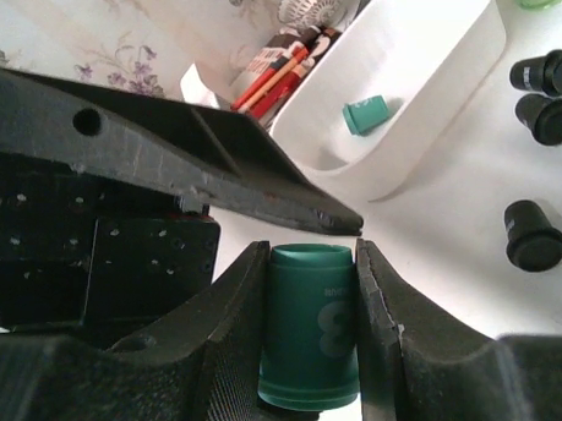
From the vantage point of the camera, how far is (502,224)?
1.125 ft

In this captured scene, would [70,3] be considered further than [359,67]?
Yes

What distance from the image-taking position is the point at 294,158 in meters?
0.511

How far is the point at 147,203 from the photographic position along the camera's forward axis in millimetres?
193

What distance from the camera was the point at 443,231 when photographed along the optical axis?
1.226ft

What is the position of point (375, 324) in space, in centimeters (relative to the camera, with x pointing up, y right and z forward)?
(-2.0, 1.7, 8.6)

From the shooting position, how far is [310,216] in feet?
0.439

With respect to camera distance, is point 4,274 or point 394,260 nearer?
point 4,274

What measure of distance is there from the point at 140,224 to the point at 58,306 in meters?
0.044

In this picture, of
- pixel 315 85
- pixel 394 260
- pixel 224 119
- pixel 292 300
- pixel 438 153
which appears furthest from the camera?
pixel 315 85

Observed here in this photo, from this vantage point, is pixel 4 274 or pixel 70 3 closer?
pixel 4 274

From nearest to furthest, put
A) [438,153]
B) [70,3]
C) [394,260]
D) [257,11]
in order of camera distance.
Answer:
[394,260]
[438,153]
[70,3]
[257,11]

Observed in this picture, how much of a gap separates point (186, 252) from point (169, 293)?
17 mm

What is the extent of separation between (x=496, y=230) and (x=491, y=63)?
0.175 metres

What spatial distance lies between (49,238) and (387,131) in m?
0.279

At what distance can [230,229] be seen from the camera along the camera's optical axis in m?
0.577

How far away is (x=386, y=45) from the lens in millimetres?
539

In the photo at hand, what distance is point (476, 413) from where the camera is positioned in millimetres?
30

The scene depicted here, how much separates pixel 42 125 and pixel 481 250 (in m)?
0.302

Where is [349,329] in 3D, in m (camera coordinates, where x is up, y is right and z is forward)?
(-0.020, 0.012, 0.081)

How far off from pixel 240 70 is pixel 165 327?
2.532 ft

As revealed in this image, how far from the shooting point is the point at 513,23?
0.445 metres

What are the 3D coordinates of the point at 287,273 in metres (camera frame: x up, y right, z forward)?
(-0.015, 0.002, 0.114)
